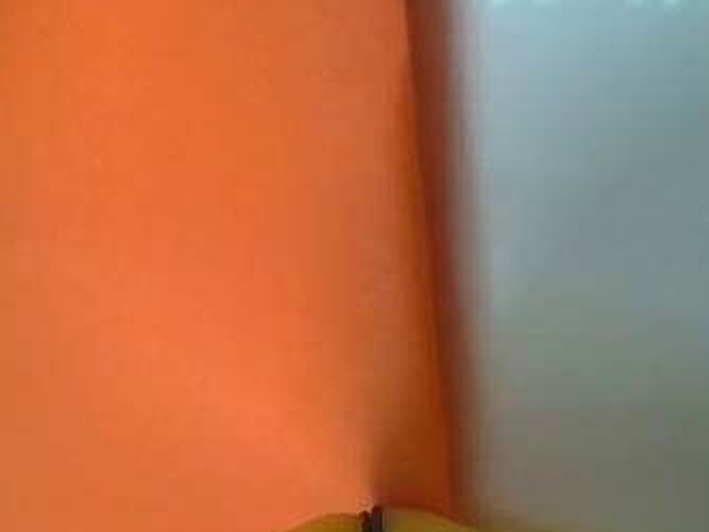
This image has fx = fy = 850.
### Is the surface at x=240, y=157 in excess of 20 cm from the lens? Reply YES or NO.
NO

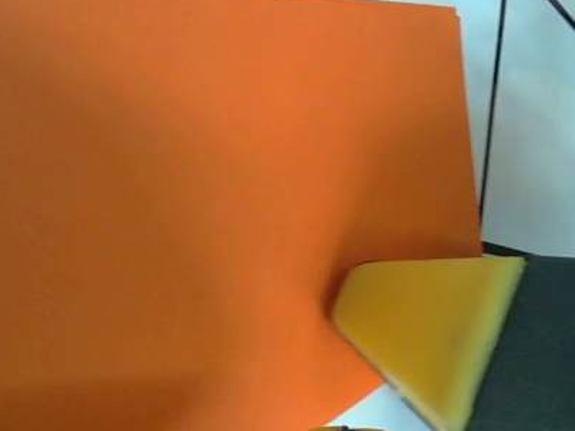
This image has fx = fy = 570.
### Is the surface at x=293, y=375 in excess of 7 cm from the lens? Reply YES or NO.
YES

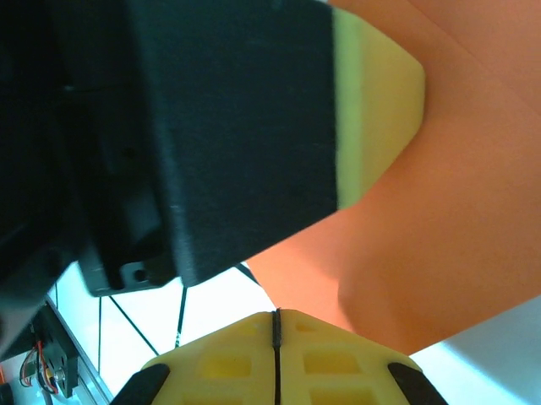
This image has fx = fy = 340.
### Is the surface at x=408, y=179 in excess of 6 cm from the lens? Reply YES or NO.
YES

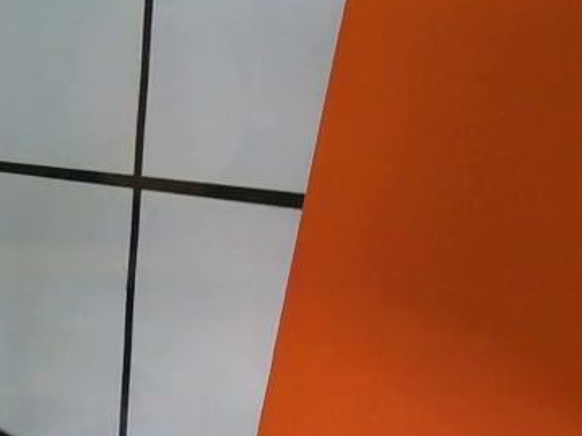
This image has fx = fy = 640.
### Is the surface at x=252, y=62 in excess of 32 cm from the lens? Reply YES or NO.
NO

